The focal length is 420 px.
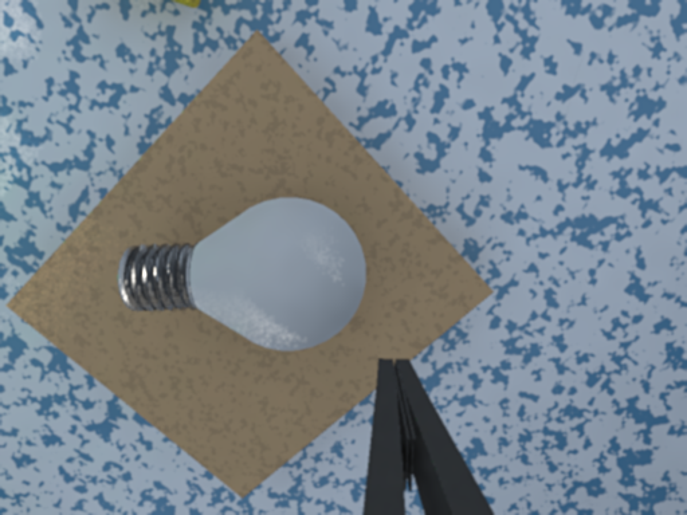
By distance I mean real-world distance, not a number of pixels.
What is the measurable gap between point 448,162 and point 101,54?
0.165 meters

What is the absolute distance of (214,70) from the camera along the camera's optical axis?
189mm

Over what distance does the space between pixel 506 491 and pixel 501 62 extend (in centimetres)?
23.4

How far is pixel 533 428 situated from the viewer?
23.7 cm

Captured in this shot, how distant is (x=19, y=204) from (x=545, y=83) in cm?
25.5

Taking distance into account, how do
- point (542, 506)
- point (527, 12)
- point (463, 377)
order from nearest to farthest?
point (527, 12) → point (463, 377) → point (542, 506)

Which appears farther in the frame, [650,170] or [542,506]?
[542,506]

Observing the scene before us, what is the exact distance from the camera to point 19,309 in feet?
0.634

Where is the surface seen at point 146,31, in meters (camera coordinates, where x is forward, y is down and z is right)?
(0.185, -0.099, -0.086)

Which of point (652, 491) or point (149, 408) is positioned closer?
point (149, 408)

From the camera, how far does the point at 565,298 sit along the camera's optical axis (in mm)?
217

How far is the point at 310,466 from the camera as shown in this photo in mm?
243

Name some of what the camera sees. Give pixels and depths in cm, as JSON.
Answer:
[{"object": "bulb", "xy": [258, 274], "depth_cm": 13.2}, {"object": "box", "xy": [199, 357], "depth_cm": 20.0}]

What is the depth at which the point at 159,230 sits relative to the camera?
0.184 metres

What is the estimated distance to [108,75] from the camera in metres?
0.189

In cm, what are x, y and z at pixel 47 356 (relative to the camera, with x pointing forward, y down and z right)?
(22.5, 5.3, -15.8)

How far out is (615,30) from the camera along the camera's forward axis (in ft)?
0.606

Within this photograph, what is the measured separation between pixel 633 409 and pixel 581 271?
9.0 cm
